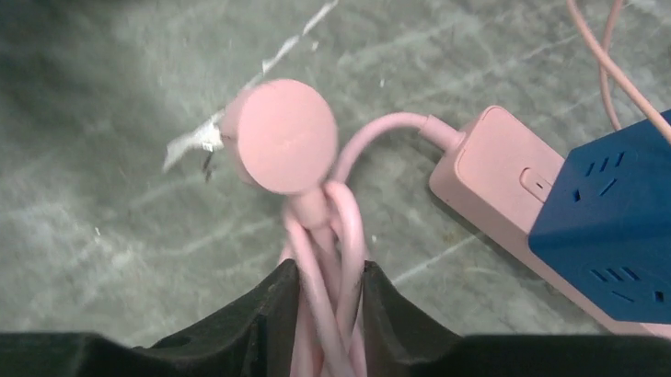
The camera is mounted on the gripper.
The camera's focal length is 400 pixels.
Q1. After swapping the positions of the pink power strip at [493, 177] and the blue cube socket at [629, 234] in an editor, which side of the pink power strip at [493, 177] is the blue cube socket at [629, 234] on, left or right?
A1. left

Q2. With sorted(objs, key=lambda o: -o.x), would the pink power strip at [493, 177] appear before or after a detection at the image's centre column?
A2. before

